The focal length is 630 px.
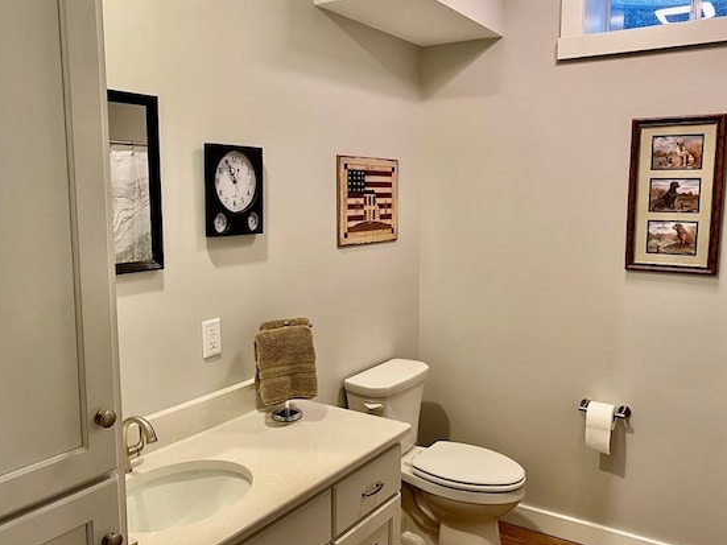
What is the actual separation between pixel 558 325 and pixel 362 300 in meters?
0.89

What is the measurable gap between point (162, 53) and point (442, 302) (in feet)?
5.93

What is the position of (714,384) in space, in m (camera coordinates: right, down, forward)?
(1.39, 0.44, 2.47)

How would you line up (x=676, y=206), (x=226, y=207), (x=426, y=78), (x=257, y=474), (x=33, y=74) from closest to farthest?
1. (x=33, y=74)
2. (x=257, y=474)
3. (x=226, y=207)
4. (x=676, y=206)
5. (x=426, y=78)

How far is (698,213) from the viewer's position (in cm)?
242

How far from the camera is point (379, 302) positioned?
284 centimetres

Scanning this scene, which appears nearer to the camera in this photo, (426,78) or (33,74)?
(33,74)

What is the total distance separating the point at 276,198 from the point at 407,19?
940mm

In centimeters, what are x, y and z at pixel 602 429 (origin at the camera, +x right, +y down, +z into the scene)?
(99, 65, 259)

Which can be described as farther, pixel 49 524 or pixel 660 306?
pixel 660 306

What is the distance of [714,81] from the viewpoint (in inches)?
92.6

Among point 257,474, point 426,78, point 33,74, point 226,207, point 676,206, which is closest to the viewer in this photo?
point 33,74

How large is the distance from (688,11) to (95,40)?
251cm

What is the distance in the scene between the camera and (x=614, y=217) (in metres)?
2.61

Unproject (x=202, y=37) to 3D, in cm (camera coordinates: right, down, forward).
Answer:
(-49, -72, 190)

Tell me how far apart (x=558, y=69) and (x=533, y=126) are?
256mm

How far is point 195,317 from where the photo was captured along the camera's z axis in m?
1.96

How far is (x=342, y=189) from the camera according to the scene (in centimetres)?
255

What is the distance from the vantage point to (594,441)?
2614 millimetres

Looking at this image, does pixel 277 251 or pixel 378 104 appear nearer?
pixel 277 251

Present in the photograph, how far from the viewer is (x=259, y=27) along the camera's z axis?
6.85ft

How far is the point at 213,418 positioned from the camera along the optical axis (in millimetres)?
2025

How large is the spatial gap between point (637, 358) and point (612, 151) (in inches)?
34.5
